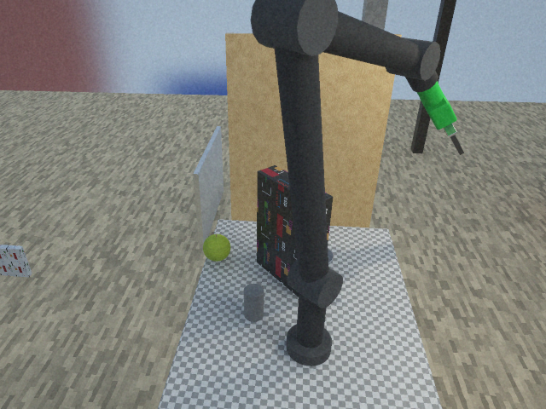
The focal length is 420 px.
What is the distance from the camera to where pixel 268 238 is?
1.08 metres

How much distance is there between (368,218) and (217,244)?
2.514ft

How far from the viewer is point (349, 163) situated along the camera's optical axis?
1571mm

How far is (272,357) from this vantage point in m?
0.90

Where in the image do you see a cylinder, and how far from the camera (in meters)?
(253, 302), 0.952 meters

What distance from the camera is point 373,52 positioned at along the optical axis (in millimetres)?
675

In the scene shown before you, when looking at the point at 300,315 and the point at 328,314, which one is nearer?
the point at 300,315

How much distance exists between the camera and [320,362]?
0.88m

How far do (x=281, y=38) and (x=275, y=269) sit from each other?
70.0 centimetres

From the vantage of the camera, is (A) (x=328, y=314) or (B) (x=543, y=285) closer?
(A) (x=328, y=314)

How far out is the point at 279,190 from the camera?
0.98m

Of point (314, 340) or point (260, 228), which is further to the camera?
point (260, 228)

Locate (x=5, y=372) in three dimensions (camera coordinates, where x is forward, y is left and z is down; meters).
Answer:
(1.836, 1.209, 0.764)

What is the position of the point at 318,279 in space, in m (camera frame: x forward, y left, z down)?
(0.782, -0.083, 0.137)

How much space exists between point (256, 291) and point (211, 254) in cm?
22.5

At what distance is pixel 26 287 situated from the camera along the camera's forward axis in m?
2.31

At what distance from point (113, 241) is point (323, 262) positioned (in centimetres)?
226.0

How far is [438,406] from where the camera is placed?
2.688 ft
